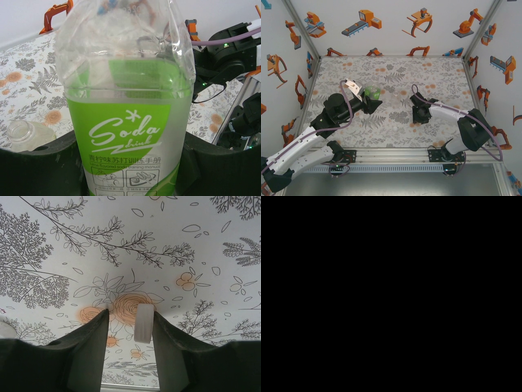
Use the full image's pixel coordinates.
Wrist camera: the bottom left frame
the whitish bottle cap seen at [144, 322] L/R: right
